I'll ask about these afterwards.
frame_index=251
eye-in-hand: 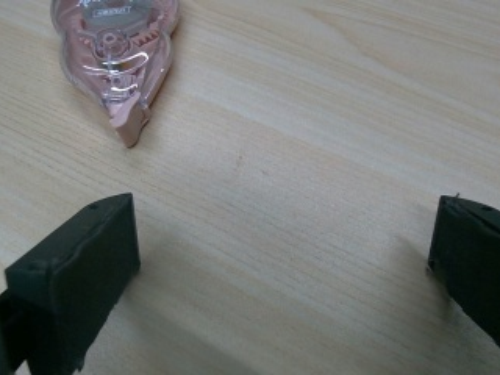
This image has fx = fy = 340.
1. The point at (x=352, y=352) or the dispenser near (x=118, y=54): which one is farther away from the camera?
The dispenser near (x=118, y=54)
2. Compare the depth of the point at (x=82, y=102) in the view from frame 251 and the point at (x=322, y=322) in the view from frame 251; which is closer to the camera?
The point at (x=322, y=322) in the view from frame 251
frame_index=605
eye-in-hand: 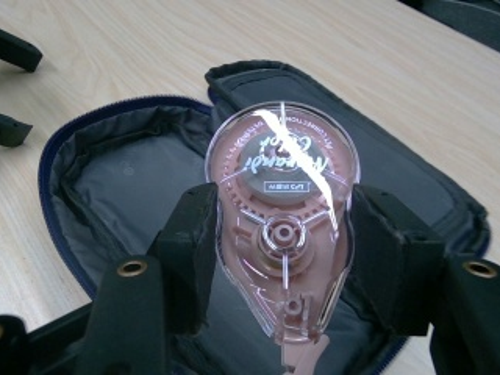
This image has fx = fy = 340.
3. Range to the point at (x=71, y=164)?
8.8 inches
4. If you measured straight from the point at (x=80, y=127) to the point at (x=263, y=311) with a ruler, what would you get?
7.4 inches
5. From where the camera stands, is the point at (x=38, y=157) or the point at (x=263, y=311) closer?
The point at (x=263, y=311)
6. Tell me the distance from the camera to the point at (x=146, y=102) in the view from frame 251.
4.8 inches
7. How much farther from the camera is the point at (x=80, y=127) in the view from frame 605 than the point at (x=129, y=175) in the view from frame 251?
4.2 inches
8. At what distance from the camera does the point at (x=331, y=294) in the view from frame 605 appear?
3.3 inches
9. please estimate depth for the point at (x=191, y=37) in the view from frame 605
13.7 inches
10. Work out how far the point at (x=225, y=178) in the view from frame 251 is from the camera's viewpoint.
4.4 inches
